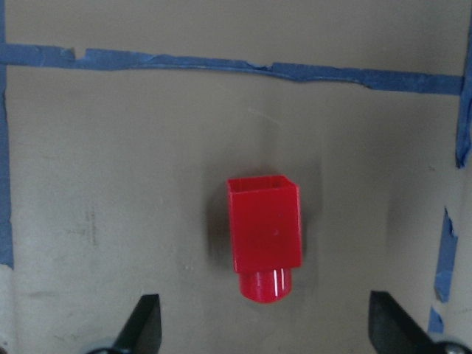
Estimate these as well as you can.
The maximum extent of the red block is roughly 6.0 centimeters.
To grasp the red block, the gripper must open about 3.0 centimeters.
The red block sits 14.7 centimeters from the camera.
